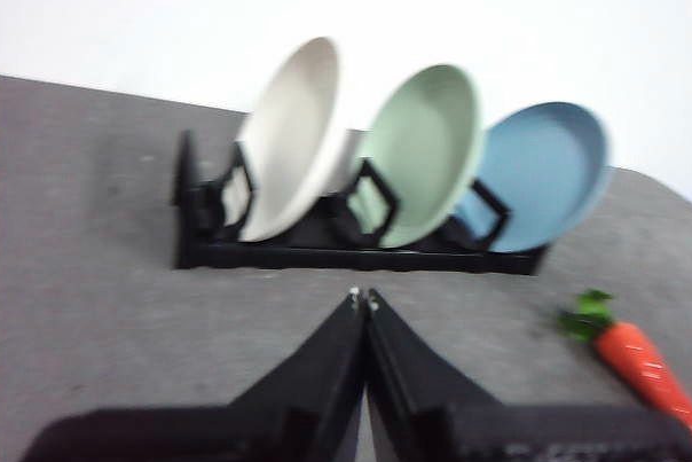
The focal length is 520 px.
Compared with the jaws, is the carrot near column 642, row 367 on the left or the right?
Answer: right
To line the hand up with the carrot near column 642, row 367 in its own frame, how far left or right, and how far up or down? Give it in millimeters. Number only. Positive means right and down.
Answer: 250, 234
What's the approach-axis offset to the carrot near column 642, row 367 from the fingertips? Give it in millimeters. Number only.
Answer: 284
